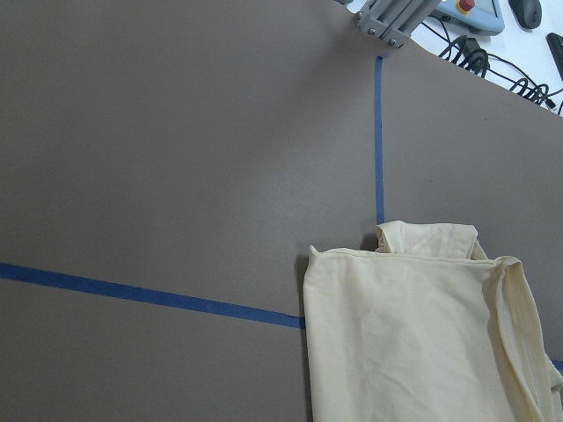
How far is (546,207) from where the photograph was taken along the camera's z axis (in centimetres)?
55.1

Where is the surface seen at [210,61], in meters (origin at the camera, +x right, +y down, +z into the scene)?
(-0.070, -0.148, 0.401)

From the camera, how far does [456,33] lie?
0.795 meters

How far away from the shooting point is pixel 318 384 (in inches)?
12.74

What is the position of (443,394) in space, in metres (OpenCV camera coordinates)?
(0.145, 0.162, 0.367)

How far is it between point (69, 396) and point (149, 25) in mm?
321

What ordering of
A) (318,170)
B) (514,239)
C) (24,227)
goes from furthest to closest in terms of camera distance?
(514,239)
(318,170)
(24,227)

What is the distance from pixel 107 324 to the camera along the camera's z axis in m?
0.283

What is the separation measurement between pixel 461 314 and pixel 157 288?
0.295 m

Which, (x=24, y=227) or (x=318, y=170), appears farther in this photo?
(x=318, y=170)

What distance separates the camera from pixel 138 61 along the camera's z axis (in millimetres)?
367

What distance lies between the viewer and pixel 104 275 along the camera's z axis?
294 millimetres

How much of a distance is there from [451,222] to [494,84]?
10.79 inches

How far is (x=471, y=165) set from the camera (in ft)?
1.689

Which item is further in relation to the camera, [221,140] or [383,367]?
[221,140]

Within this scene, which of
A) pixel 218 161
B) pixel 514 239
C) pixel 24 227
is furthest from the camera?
pixel 514 239

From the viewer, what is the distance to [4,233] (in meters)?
0.277

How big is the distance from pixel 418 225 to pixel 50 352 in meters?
0.345

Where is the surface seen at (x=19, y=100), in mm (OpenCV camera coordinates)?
(-201, -87, 312)

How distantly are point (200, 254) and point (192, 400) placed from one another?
0.107 meters

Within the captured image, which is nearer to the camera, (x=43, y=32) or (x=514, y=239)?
(x=43, y=32)

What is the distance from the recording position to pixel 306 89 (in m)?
0.441

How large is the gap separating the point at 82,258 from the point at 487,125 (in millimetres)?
524
